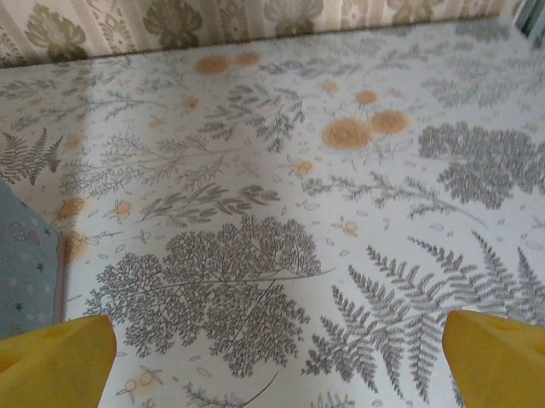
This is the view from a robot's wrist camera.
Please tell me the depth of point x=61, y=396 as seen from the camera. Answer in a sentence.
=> Seen from the camera, point x=61, y=396 lies at a depth of 7.3cm.
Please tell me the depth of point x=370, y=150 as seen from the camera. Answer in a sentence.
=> Seen from the camera, point x=370, y=150 lies at a depth of 27.7cm.
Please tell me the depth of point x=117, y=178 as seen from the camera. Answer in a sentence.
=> Seen from the camera, point x=117, y=178 lies at a depth of 28.1cm.
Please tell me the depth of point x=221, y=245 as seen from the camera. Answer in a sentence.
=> Seen from the camera, point x=221, y=245 lies at a depth of 23.6cm.
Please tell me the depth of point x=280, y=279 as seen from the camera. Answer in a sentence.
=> Seen from the camera, point x=280, y=279 lies at a depth of 21.7cm.
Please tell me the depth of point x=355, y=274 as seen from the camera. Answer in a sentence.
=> Seen from the camera, point x=355, y=274 lies at a depth of 21.5cm.
